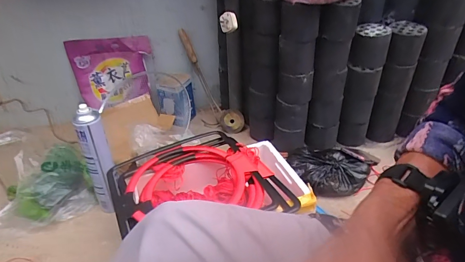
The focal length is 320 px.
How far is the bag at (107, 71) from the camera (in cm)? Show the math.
Edges: (65, 50), (152, 50)
Actual size ≈ 32.6 cm
Size in the image = 152 - 65 = 87 px
Distance = focal length · actual size / size in the image = 320 · 32.6 / 87 = 119.9 cm
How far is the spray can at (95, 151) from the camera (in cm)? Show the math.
Edges: (78, 104), (113, 211)
Actual size ≈ 29.9 cm
Size in the image = √((113 - 78)² + (211 - 104)²) = 113 px
Distance = focal length · actual size / size in the image = 320 · 29.9 / 113 = 84.7 cm
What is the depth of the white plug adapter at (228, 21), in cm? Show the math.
Edges: (228, 11), (228, 33)
Actual size ≈ 5.7 cm
Size in the image = 33 - 11 = 22 px
Distance = focal length · actual size / size in the image = 320 · 5.7 / 22 = 82.9 cm
